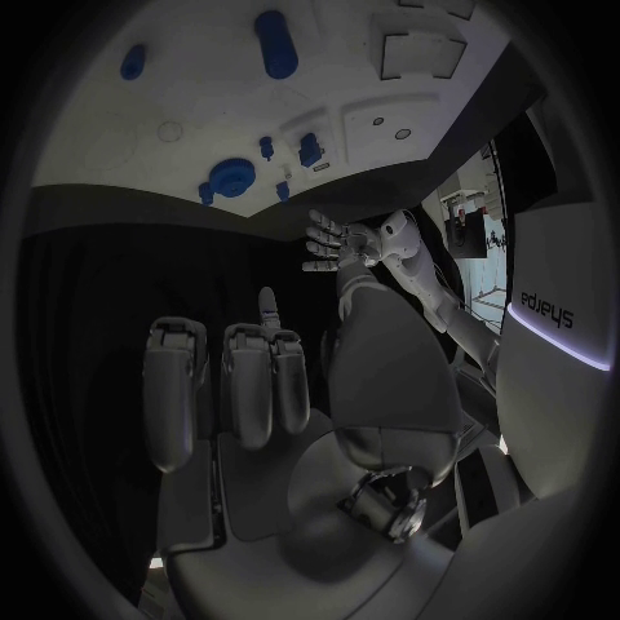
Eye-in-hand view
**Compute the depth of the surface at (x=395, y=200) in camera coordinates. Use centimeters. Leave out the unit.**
49.4

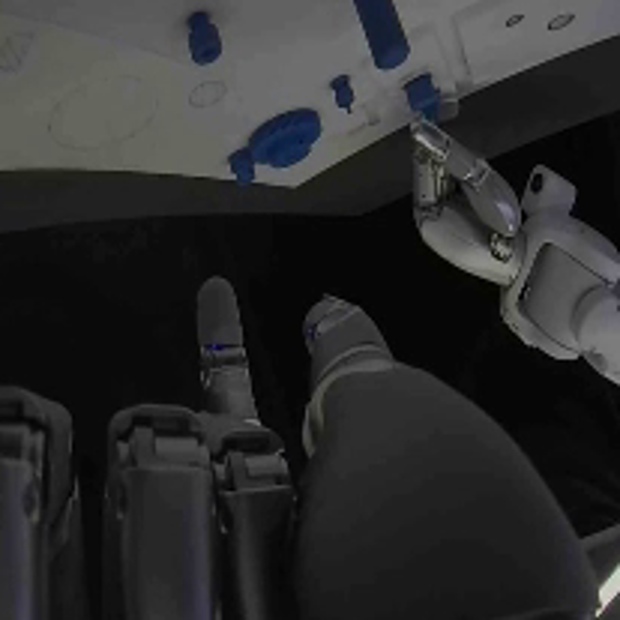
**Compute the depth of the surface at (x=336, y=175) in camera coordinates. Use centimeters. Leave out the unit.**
54.8

